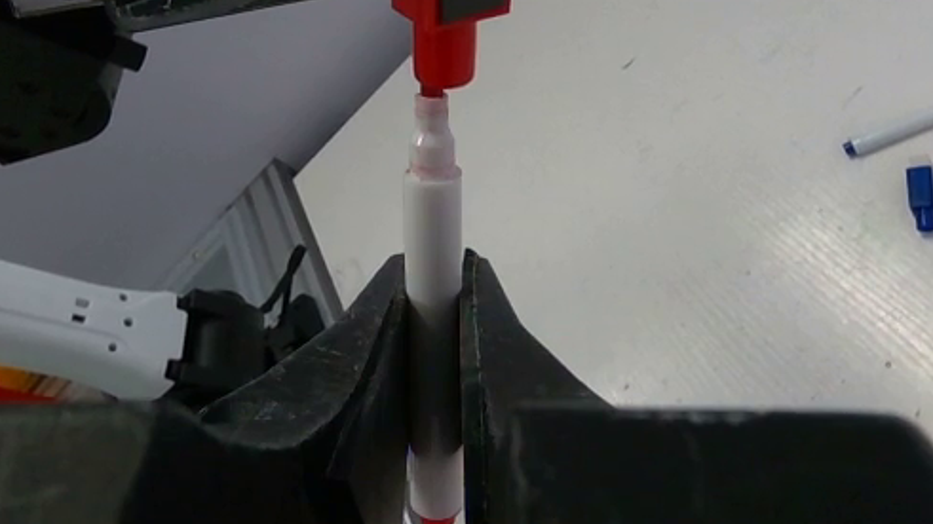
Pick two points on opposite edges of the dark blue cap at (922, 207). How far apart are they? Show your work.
True size ≈ 3.4 cm
Endpoints: (918, 168), (926, 232)
Size in the image = √((926 - 918)² + (232 - 168)²) = 64 px
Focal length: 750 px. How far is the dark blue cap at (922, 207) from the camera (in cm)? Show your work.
Depth = focal length × true size / size in the image = 750 × 3.4 / 64 = 39.8 cm
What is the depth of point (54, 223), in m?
0.748
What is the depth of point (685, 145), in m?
0.503
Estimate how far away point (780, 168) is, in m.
0.453
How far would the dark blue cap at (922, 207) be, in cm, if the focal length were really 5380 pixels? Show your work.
Depth = focal length × true size / size in the image = 5380 × 3.4 / 64 = 285.8 cm
